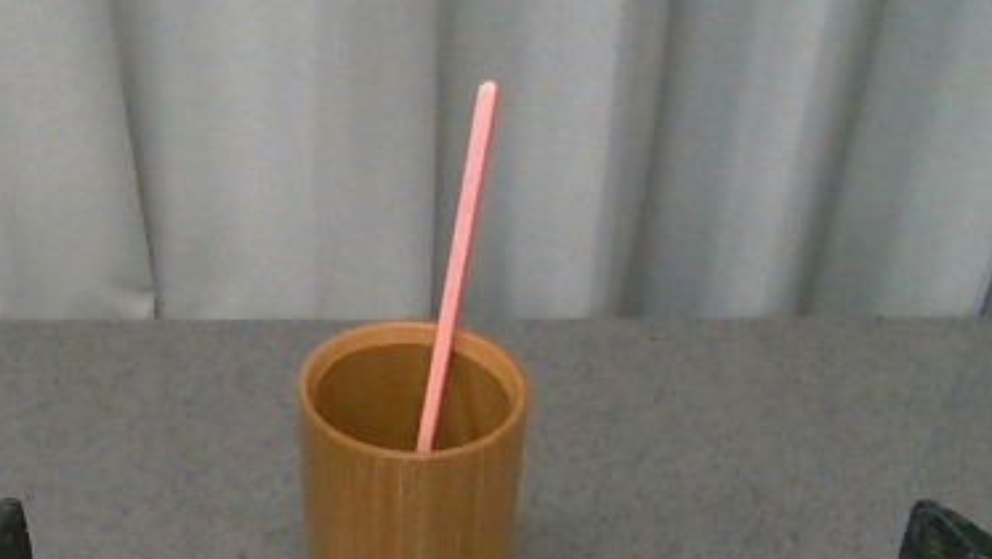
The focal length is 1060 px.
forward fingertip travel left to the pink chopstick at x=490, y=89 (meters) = 0.306
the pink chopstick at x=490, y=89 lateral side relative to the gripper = right
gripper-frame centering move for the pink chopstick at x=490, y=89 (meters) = right: 0.041; down: 0.064
